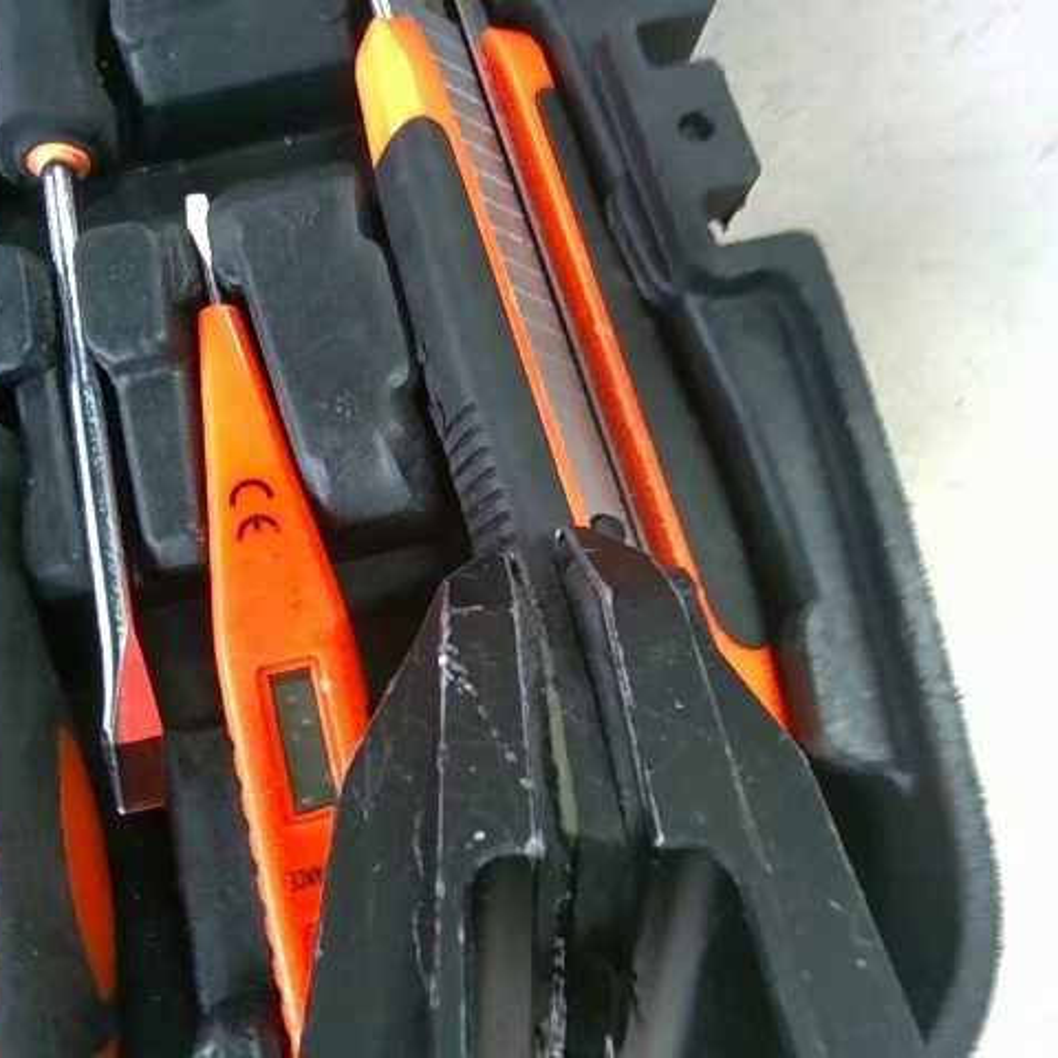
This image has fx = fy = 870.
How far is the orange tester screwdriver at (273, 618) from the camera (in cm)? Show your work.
Real size ~ 1.6 cm
Edges: (214, 630), (344, 605)
Size in the image = sqrt((344 - 214)**2 + (630 - 605)**2) = 132 px
Depth = focal length * real size / size in the image = 870 * 1.6 / 132 = 10.5 cm
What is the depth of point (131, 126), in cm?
12.8
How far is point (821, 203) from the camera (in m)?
0.135
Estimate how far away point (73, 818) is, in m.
0.103
